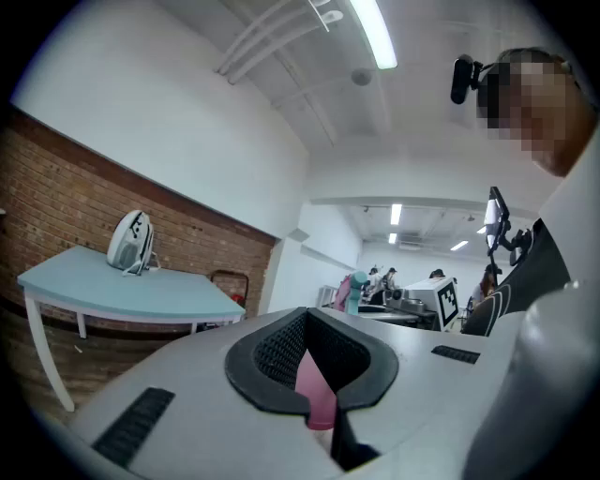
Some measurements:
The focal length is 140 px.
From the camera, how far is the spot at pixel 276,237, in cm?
Approximately 200.6 centimetres
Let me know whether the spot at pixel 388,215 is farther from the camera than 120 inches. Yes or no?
Yes
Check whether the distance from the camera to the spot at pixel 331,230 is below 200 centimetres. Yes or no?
No
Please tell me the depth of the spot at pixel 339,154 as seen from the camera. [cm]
Approximately 208.4 centimetres
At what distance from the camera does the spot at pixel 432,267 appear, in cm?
Approximately 464.0 centimetres
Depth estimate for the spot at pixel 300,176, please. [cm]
Approximately 226.0 centimetres
